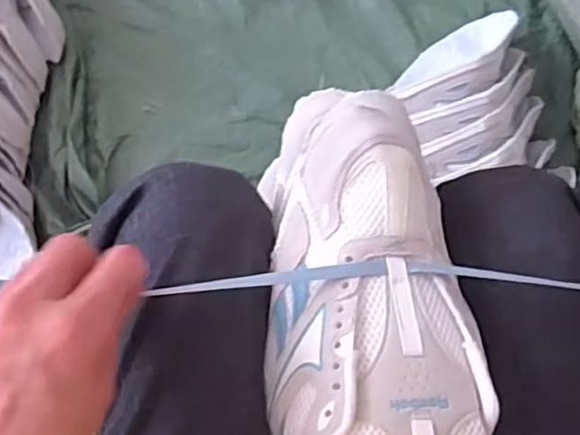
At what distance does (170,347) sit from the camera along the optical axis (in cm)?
34.9

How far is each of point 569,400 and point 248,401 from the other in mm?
195

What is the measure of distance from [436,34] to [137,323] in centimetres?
70.1

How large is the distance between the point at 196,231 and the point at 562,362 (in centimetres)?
23.5

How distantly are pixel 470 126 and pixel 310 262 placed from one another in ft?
1.441

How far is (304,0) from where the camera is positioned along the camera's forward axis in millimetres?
901

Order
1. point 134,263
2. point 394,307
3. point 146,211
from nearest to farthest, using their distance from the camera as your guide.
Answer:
point 134,263 < point 394,307 < point 146,211

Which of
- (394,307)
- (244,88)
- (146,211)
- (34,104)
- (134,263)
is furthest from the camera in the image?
(244,88)

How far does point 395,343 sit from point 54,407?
0.171 meters

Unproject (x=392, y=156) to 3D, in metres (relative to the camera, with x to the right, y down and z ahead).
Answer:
(0.057, -0.033, 0.359)

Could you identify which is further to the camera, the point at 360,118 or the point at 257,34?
the point at 257,34

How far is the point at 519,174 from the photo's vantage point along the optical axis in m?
0.420

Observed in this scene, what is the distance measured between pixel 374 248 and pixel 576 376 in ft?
0.512

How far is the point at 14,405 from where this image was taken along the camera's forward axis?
10.10 inches

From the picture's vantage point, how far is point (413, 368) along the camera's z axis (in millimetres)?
324

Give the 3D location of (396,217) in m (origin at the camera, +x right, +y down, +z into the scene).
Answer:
(0.060, 0.001, 0.358)

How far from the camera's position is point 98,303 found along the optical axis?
0.281 metres

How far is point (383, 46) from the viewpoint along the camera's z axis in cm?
89.6

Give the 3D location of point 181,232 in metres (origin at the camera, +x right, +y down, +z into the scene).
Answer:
(-0.062, 0.010, 0.365)

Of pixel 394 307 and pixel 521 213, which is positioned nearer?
pixel 394 307

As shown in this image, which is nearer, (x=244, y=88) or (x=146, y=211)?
(x=146, y=211)

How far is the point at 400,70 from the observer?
35.10 inches

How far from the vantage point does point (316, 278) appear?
35.9cm
